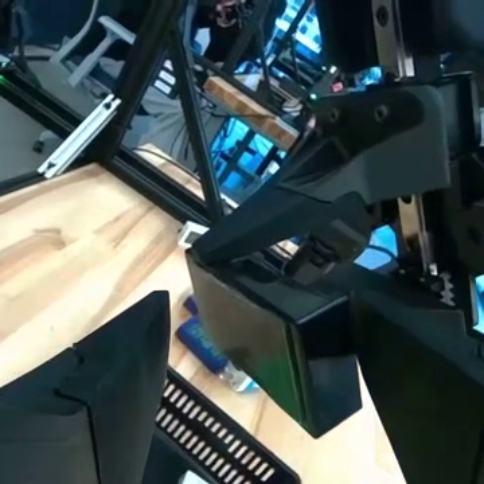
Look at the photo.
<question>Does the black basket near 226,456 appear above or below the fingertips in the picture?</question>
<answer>Below.</answer>
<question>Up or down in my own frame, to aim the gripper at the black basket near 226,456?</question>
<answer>Down.</answer>
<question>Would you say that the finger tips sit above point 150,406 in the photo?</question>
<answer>Yes.</answer>
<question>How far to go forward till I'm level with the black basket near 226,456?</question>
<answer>0.175 m.</answer>
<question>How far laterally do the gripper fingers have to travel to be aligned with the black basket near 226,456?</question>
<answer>0.012 m left.</answer>
